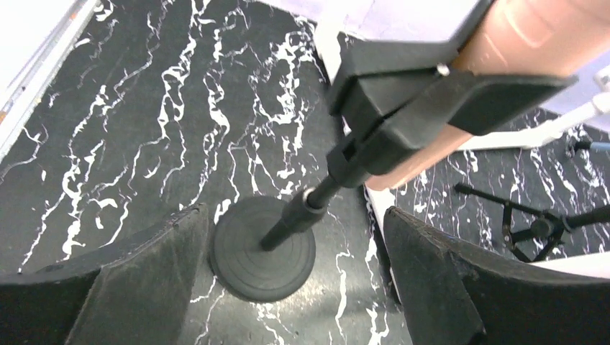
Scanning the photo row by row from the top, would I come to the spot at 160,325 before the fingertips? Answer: No.
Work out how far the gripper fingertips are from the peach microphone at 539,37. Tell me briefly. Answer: Straight-line range from the fingertips to the peach microphone at 539,37: 0.110 meters.
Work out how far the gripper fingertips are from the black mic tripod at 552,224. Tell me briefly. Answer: Straight-line range from the fingertips to the black mic tripod at 552,224: 0.365 meters.
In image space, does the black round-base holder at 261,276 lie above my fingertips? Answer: No.
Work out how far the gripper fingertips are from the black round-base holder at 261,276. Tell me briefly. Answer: Straight-line range from the fingertips to the black round-base holder at 261,276: 0.179 meters.
